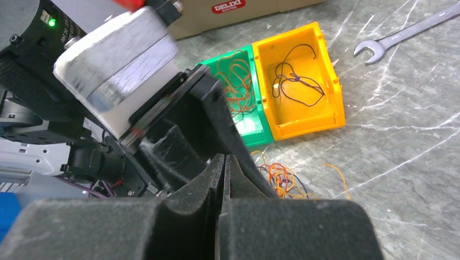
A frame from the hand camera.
left or right for the yellow bin seen at (301, 89)
right
For alignment with the wrench seen at (377, 46), is a left correction of the hand required? (yes/no)
no
What's the remaining forward stroke to the yellow bin seen at (301, 89), in m?
about 0.273m
